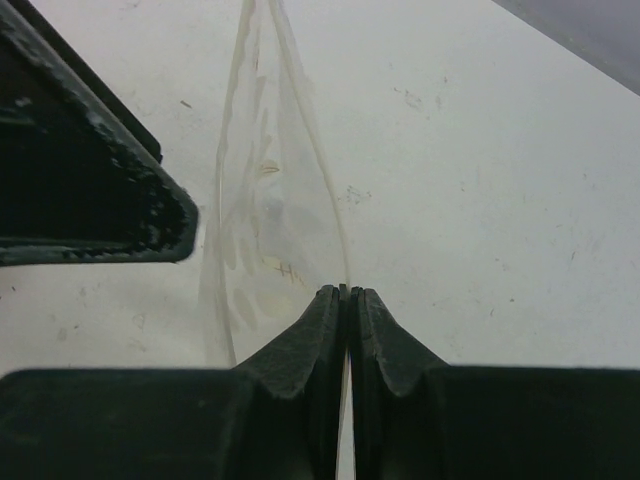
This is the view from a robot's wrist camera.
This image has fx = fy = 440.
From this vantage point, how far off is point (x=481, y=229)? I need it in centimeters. 46.7
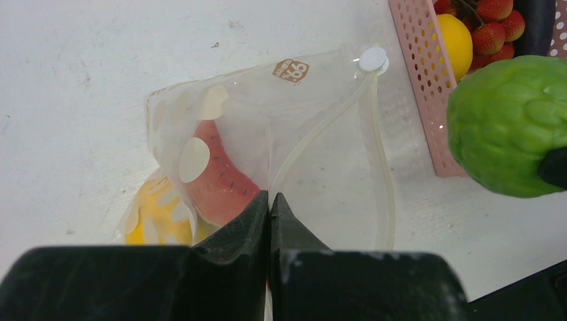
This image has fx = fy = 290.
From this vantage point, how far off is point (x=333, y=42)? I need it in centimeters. 39.6
